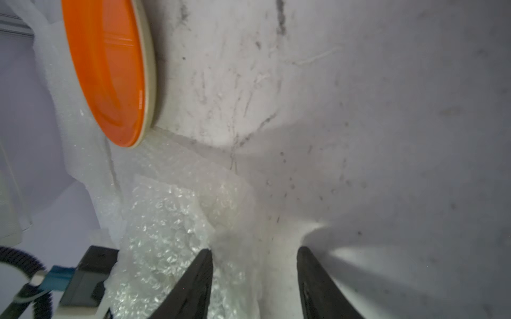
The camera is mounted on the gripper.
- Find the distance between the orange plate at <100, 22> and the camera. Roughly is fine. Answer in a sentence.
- The camera is 16 cm from the orange plate.
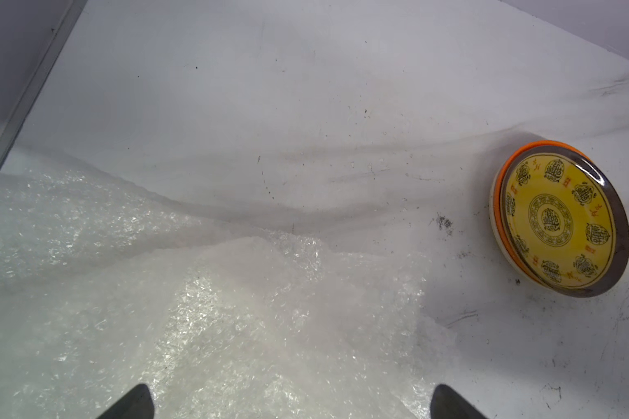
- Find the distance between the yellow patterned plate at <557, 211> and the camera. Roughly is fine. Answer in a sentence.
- The camera is 30 cm from the yellow patterned plate.
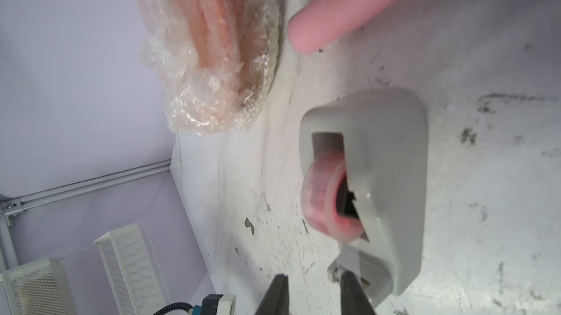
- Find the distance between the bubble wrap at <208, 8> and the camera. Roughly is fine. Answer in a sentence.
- The camera is 15 cm from the bubble wrap at <208, 8>.
